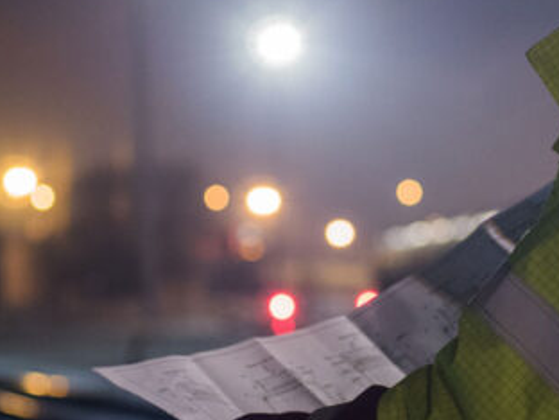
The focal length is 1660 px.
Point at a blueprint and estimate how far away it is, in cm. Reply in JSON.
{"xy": [332, 341], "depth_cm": 159.3}
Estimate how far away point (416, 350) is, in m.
1.621
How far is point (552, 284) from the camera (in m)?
1.235
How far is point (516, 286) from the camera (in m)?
1.242
